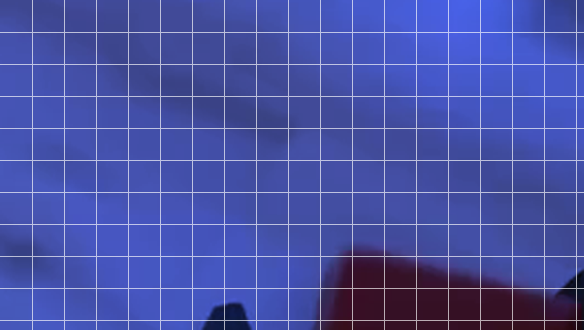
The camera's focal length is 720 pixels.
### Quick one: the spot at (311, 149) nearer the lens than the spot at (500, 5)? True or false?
True

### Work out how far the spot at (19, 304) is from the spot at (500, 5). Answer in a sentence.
Measured point to point, the spot at (19, 304) and the spot at (500, 5) are 4.2 in apart.

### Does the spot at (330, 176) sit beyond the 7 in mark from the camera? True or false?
False

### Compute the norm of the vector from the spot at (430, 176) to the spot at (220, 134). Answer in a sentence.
The distance separating the spot at (430, 176) and the spot at (220, 134) is roughly 1.4 in.

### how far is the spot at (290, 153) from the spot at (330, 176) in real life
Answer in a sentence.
The straight-line distance between the spot at (330, 176) and the spot at (290, 153) is 0.3 in.

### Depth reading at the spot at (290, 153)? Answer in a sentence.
From the viewpoint of this photo, the spot at (290, 153) is 5.0 in away.

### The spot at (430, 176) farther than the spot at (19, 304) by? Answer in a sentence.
Along the viewing axis, the spot at (430, 176) lies beyond the spot at (19, 304) by 0.9 in.

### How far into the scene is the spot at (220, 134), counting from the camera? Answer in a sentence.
The spot at (220, 134) appears at a camera distance of 5.0 in.

